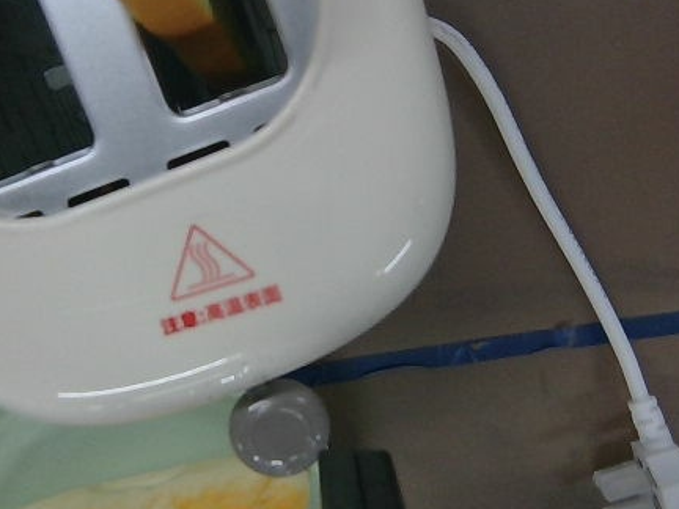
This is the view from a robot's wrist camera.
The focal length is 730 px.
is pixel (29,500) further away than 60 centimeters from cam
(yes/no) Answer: No
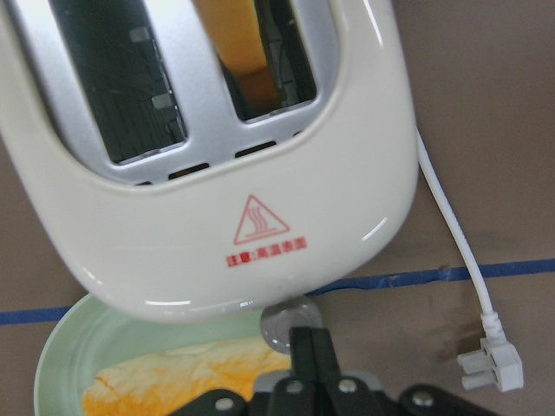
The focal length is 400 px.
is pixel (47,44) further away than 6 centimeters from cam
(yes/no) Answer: Yes
